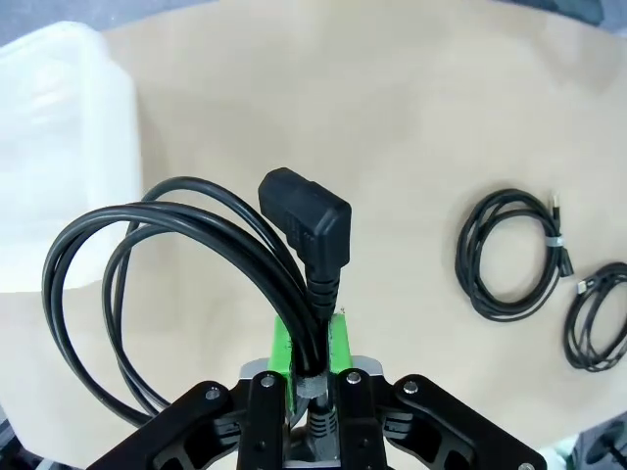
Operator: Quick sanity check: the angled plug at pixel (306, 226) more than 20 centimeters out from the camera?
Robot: no
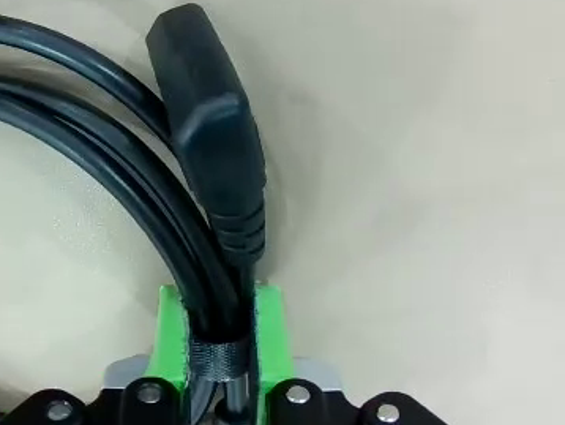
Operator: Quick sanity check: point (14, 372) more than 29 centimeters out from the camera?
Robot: no
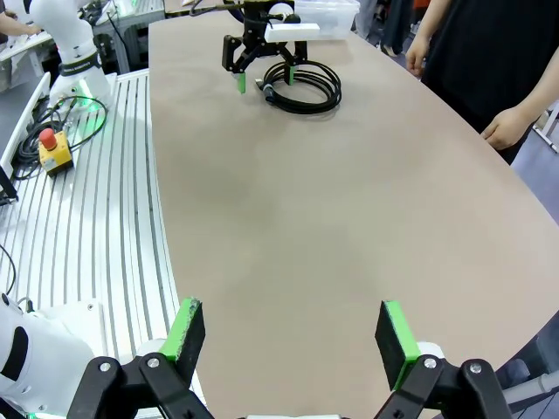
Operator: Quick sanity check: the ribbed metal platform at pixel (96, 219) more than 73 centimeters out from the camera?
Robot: no
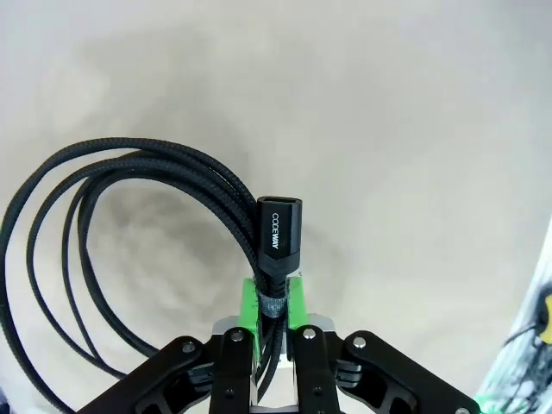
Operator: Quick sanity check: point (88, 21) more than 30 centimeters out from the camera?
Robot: no
